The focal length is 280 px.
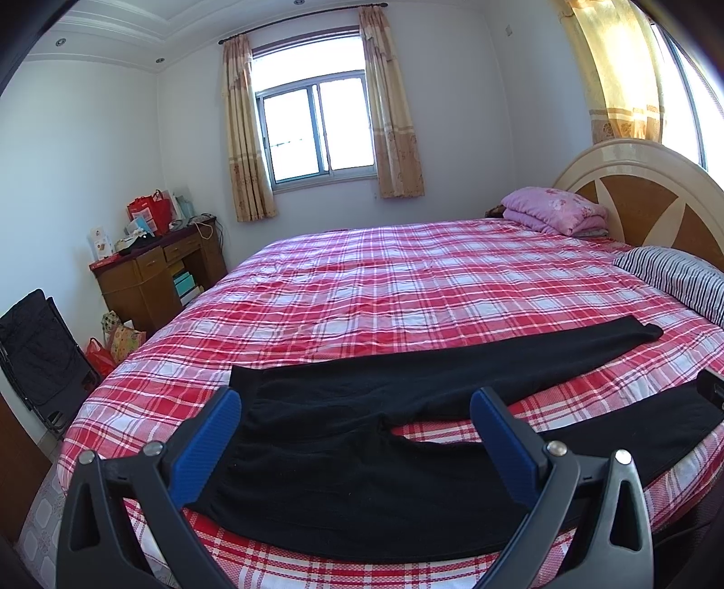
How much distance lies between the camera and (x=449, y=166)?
2.03 m

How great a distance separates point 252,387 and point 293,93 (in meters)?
2.60

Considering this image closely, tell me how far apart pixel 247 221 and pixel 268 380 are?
2.32m

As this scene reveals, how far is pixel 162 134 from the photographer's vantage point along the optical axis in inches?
77.24

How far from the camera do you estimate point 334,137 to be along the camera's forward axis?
6.901 feet

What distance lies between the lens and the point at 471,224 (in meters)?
1.35

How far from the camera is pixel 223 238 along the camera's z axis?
2.45m

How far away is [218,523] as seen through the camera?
0.21m

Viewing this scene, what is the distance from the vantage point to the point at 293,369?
1.482ft

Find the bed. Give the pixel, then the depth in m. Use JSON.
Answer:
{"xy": [407, 281], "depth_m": 0.752}

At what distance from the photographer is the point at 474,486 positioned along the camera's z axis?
0.745 ft

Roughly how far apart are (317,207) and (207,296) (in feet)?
5.64

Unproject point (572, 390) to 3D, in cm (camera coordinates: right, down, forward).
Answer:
(32.1, 11.9, 29.8)

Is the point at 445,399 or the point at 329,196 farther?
the point at 329,196

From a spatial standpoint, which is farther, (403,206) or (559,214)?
(403,206)

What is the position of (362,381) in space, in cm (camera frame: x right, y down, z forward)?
(1.4, 10.9, 41.3)

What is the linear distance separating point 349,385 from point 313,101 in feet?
8.21

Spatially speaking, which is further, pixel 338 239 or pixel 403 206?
pixel 403 206
